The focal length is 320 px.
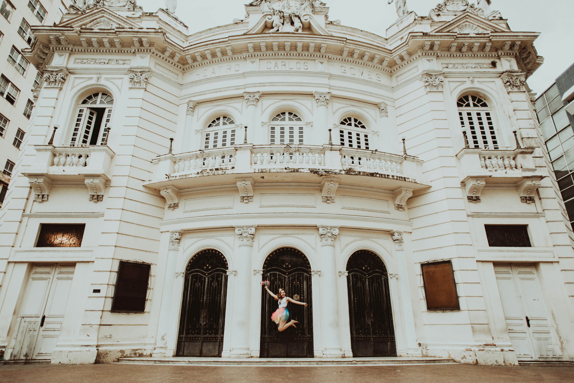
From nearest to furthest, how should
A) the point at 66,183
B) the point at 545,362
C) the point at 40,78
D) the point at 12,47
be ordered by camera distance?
the point at 545,362 → the point at 66,183 → the point at 40,78 → the point at 12,47

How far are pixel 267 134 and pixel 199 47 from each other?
196 inches

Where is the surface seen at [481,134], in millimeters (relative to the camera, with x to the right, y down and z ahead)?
(7978, -2344, 13227)

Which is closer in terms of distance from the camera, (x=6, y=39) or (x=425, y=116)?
(x=425, y=116)

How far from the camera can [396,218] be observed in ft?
39.7

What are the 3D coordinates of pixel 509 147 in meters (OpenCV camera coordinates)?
(8.48, -1.67, 12.30)

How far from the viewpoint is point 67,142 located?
499 inches

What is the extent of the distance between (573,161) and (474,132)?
628 inches

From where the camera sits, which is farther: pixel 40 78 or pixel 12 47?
pixel 12 47

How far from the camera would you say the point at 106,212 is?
444 inches

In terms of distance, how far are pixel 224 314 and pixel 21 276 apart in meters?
6.83

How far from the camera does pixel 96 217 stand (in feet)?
37.2

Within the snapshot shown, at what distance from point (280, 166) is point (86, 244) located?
7.17 m

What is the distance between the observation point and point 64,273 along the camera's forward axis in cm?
1098

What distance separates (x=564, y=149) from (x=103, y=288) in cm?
3032

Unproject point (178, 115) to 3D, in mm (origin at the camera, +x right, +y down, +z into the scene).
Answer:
(-4746, -3318, 14062)

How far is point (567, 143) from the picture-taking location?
23.5m

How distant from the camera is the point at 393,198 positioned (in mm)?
12336

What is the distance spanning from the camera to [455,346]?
32.8 feet

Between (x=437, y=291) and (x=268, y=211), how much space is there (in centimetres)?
634

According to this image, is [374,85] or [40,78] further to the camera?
[40,78]

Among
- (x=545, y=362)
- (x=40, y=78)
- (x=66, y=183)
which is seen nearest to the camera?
(x=545, y=362)

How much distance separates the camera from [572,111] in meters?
6.28
